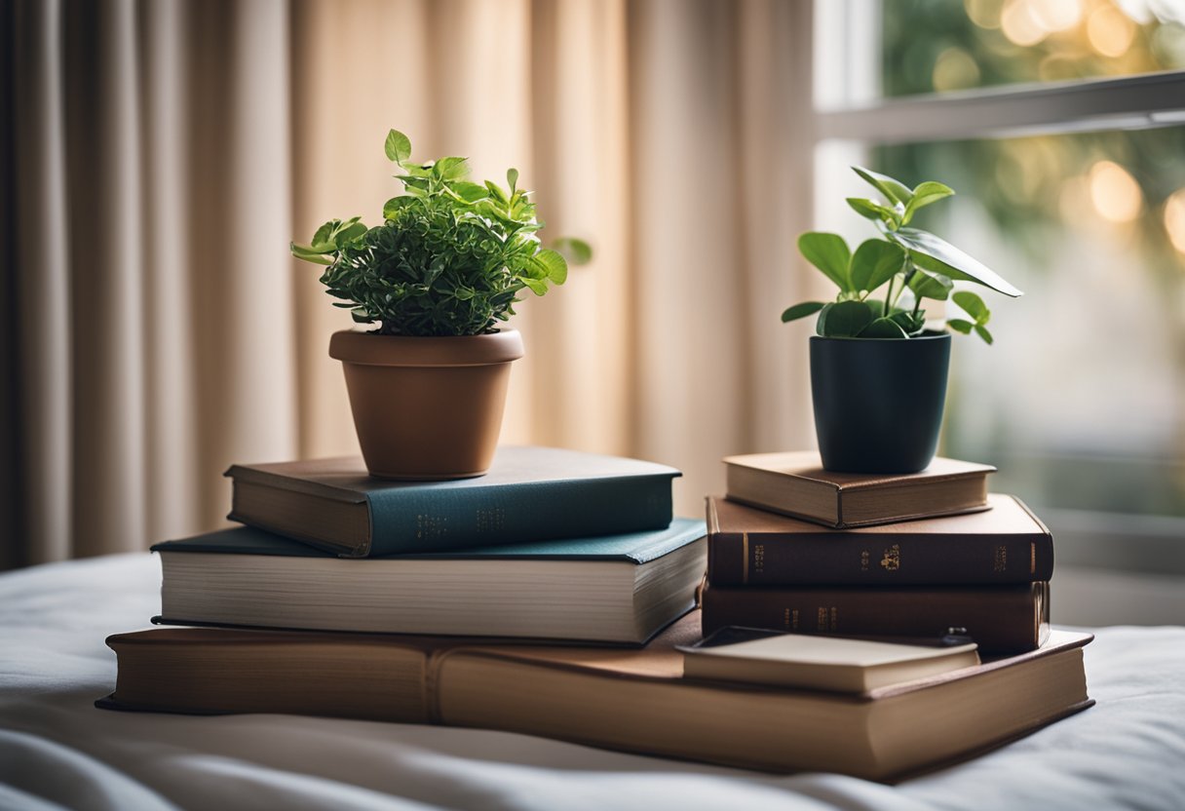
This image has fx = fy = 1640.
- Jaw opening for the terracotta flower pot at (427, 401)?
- about 4 in
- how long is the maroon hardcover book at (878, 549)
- about 7 in
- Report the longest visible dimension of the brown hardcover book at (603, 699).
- about 19 in
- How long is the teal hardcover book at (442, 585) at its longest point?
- about 11 in
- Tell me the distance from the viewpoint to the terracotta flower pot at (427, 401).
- about 37 in
